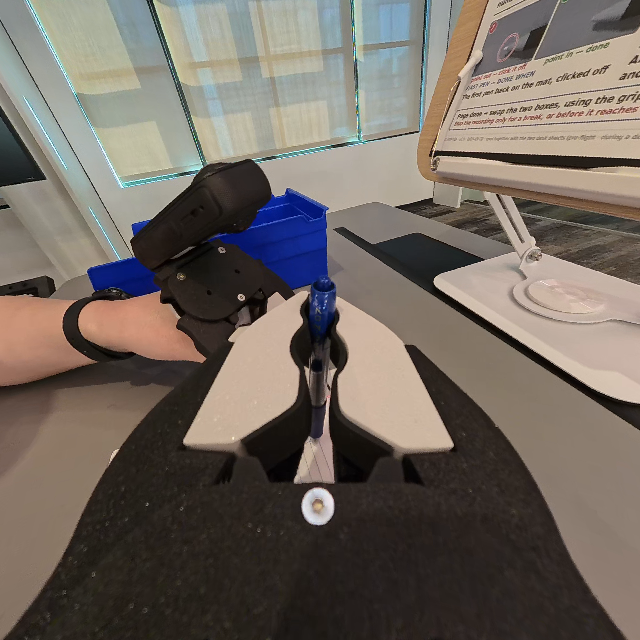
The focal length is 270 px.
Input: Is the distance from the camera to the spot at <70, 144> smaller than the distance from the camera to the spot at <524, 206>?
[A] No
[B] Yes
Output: B
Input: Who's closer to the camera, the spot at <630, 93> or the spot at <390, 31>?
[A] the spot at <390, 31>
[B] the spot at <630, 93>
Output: B
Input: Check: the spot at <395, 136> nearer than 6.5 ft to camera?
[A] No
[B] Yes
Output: A
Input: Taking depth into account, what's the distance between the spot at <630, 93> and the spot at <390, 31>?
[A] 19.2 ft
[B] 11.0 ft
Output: B
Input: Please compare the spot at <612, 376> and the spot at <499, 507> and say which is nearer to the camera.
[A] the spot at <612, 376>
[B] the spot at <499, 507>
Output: B
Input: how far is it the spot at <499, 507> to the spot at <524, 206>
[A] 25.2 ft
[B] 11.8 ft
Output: B
